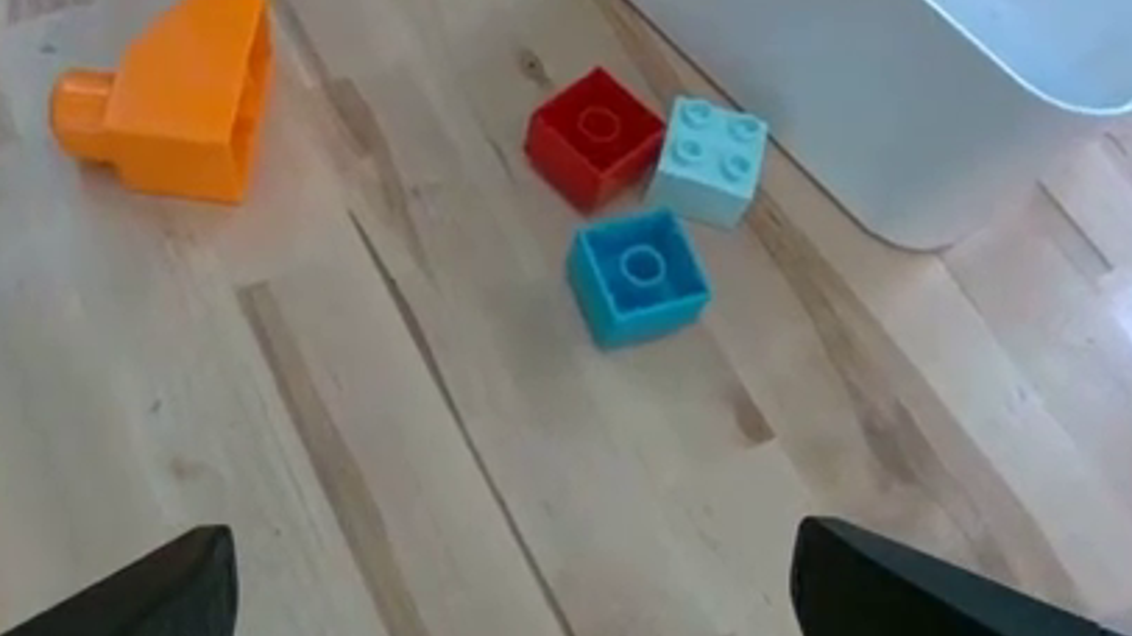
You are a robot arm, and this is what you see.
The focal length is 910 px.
- Before I do anything, I need to know how wide the light blue block seen at (637, 274) is. I need it in centimetres. A rough figure will do.
- approximately 4 cm
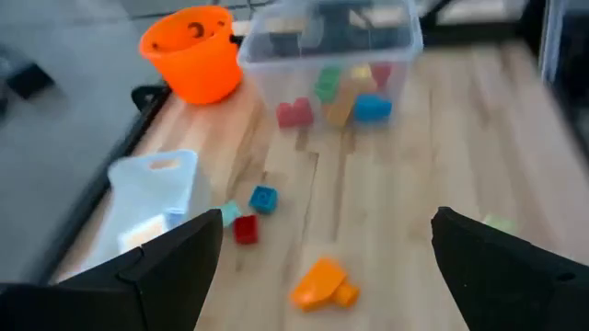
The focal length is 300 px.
- Before I do anything, I need to know how wide the blue brick seen at (264, 196) is. I need it in centimetres. A rough figure will do.
- approximately 4 cm
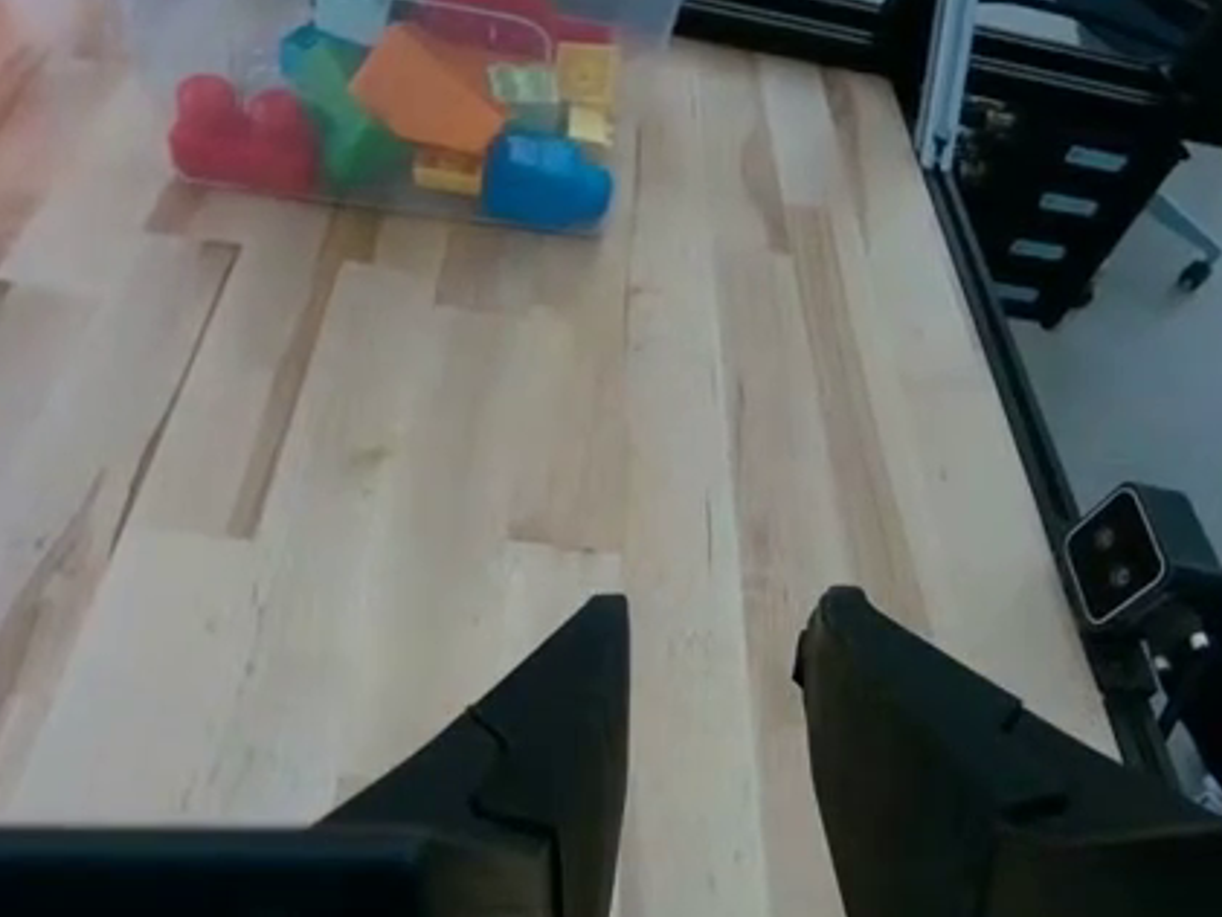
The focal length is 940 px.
- Before I do anything, I need to know how wide the orange brick seen at (419, 91) is. I need it in centimetres. A rough figure will do.
- approximately 6 cm
